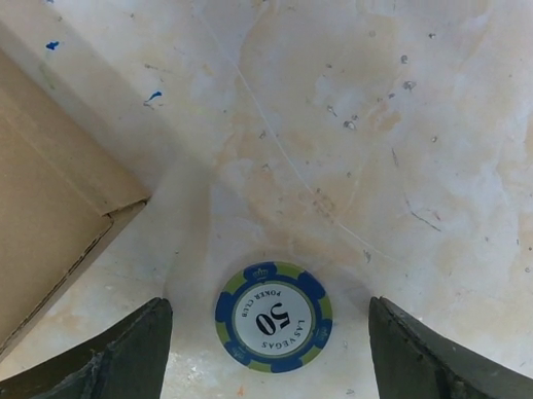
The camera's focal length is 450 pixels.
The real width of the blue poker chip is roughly 4 cm.
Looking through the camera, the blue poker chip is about 15 cm away.
